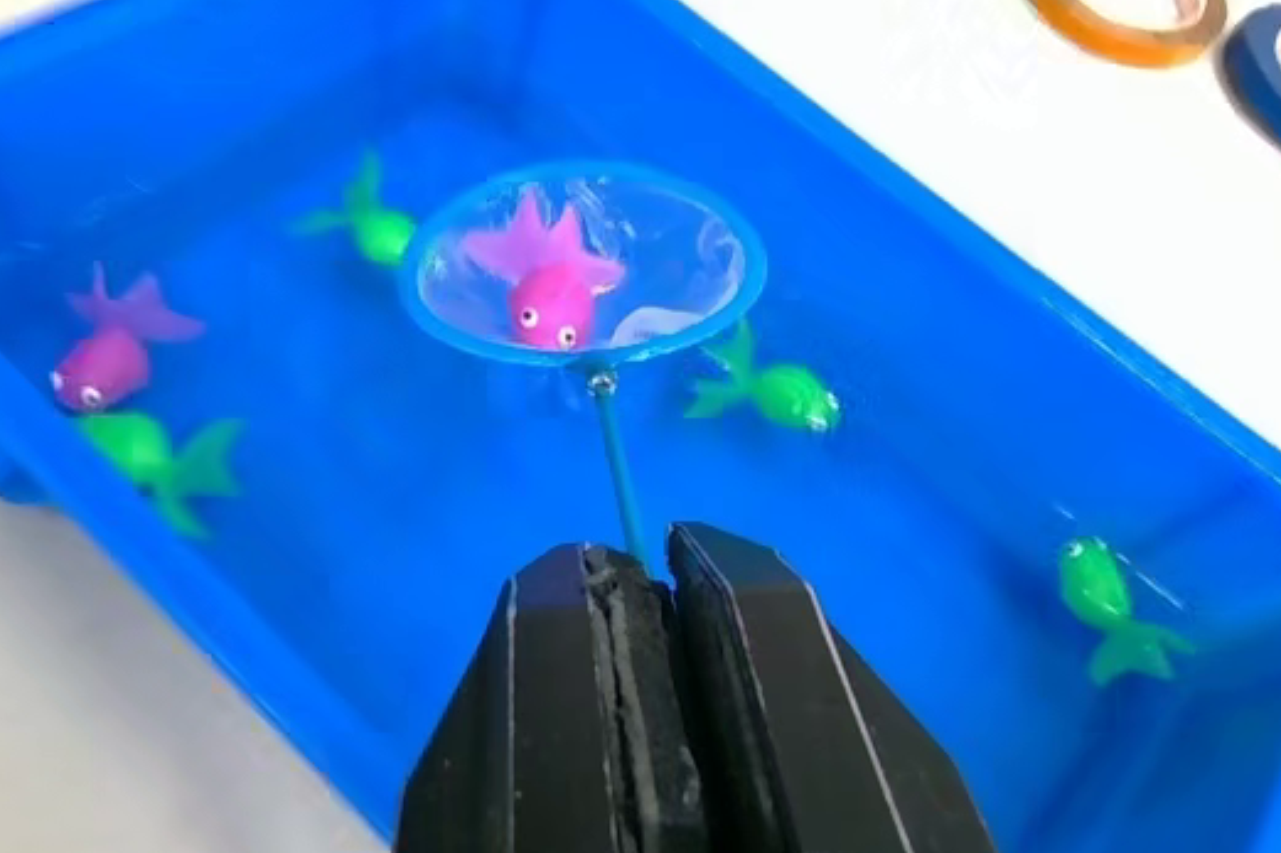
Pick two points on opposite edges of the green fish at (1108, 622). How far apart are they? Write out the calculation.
Actual size ≈ 3.4 cm
Edges: (1061, 566), (1153, 675)
Apparent size = √((1153 − 1061)² + (675 − 566)²) = 143 px
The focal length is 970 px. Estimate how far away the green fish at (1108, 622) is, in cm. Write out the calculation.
Depth = focal length × actual size ÷ apparent size = 970 × 3.4 ÷ 143 = 23.1 cm
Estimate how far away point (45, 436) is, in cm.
17.2
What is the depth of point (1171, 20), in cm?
42.3
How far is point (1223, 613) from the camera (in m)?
0.233
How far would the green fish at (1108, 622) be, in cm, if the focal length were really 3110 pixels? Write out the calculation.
Depth = focal length × actual size ÷ apparent size = 3110 × 3.4 ÷ 143 = 73.9 cm
